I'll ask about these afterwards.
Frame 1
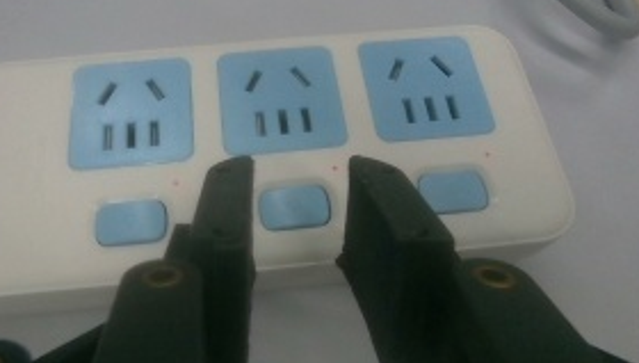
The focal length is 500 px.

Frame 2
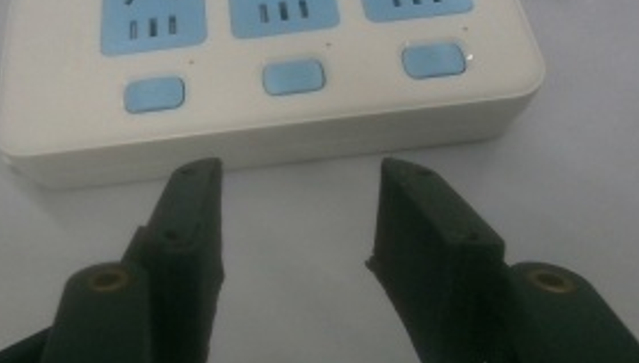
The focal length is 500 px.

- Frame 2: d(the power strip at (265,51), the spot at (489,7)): 71 millimetres.
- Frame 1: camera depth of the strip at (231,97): 140 millimetres.
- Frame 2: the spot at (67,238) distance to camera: 157 millimetres.
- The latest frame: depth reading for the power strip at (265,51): 152 millimetres.
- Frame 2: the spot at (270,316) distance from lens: 152 millimetres.
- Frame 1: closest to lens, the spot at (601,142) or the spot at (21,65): The spot at (21,65).
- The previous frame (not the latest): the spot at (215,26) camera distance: 189 millimetres.
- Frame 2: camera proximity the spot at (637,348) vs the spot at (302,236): The spot at (637,348).
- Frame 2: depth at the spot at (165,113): 143 millimetres.
